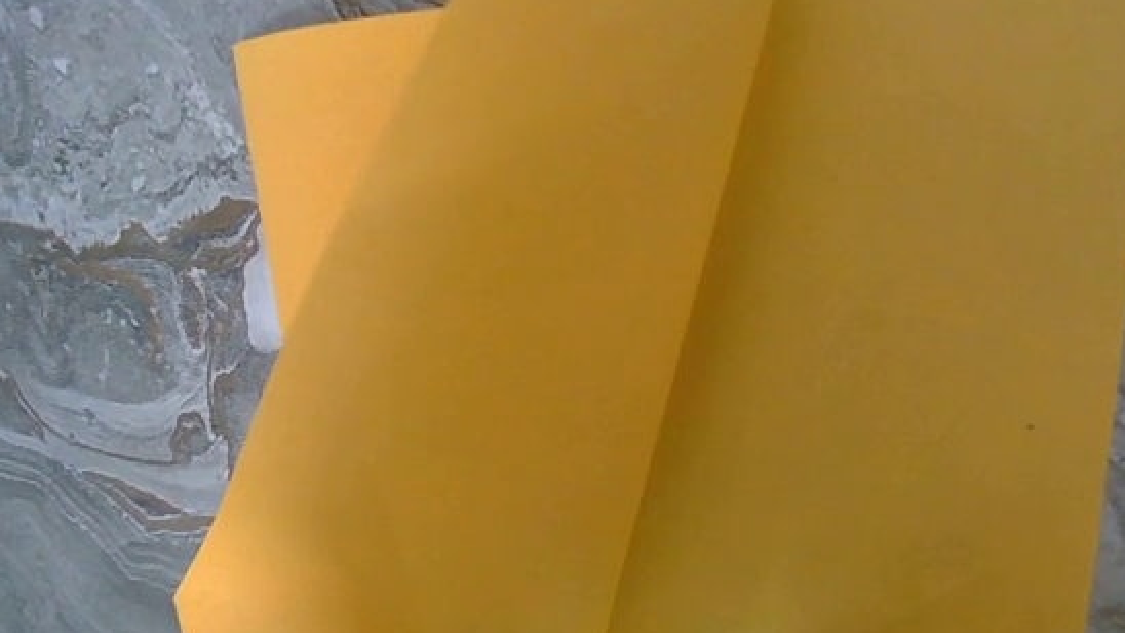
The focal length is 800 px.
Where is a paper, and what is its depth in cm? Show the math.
Pixel: (571, 481)
Opposite edges: (284, 355), (1106, 445)
Size in the image = sqrt((1106 - 284)^2 + (445 - 355)^2) = 827 px
Actual size ≈ 8.5 cm
Distance from the camera = focal length * actual size / size in the image = 800 * 8.5 / 827 = 8.2 cm
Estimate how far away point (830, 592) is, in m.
0.082
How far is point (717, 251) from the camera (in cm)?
7.5
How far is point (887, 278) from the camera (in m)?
0.072
